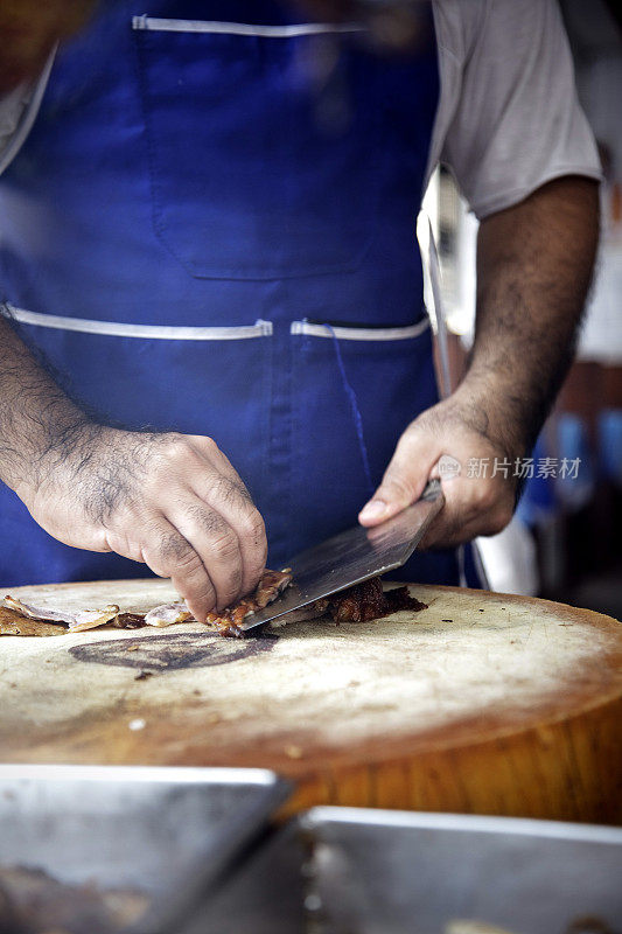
[INFO] true width of the apron pocket seen at (259, 147): 23cm
[INFO] 3D dist the apron pocket seen at (259, 147) to the cleaver seen at (354, 557): 37cm
[INFO] depth of the cleaver: 91cm
